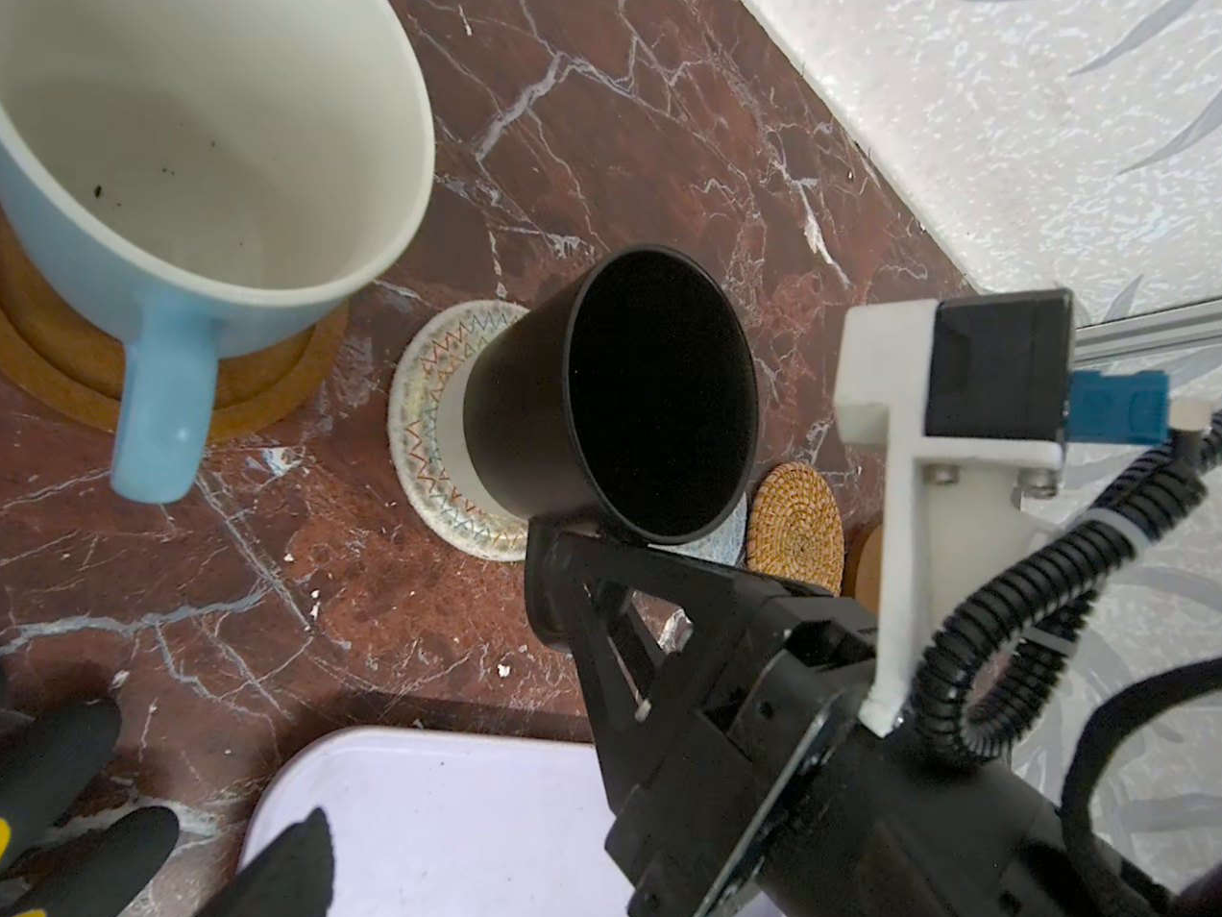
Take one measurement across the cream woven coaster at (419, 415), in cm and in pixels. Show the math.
Physical span ≈ 9.6 cm
Edge pixels: (456, 305), (456, 549)
Apparent span = 549 - 305 = 244 px
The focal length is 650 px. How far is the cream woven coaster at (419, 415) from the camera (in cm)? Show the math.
Depth = focal length × physical span / apparent span = 650 × 9.6 / 244 = 25.6 cm
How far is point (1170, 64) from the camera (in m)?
0.46
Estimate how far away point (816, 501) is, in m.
0.44
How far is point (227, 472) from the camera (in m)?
0.22
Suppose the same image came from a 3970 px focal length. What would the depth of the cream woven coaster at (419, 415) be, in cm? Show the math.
Depth = focal length × physical span / apparent span = 3970 × 9.6 / 244 = 156.2 cm
